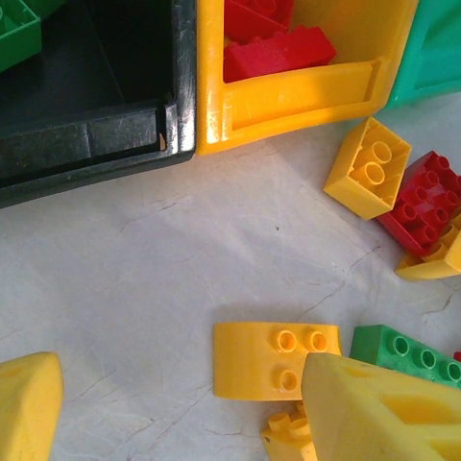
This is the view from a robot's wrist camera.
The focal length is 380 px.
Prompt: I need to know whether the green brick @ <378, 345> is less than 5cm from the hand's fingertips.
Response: no

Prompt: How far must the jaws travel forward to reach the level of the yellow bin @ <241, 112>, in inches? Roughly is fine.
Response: 4in

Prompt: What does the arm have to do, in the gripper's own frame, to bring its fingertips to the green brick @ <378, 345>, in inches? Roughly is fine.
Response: right by 4in, down by 2in, forward by 3in

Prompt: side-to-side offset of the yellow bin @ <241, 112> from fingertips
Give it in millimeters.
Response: right by 26mm

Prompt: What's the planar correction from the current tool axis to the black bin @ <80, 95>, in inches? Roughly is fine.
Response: left by 2in, up by 2in

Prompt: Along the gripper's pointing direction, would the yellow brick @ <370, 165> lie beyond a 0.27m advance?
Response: no

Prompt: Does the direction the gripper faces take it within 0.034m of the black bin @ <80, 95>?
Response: no

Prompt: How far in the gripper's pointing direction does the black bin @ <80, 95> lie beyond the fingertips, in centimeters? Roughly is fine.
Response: 13cm

